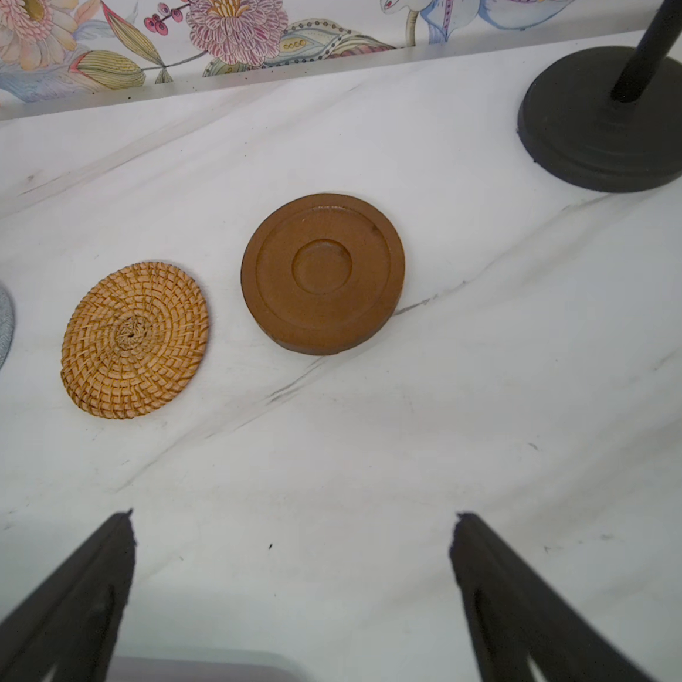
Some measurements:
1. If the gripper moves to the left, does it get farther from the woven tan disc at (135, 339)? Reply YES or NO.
NO
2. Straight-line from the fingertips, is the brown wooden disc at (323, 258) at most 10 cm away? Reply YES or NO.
NO
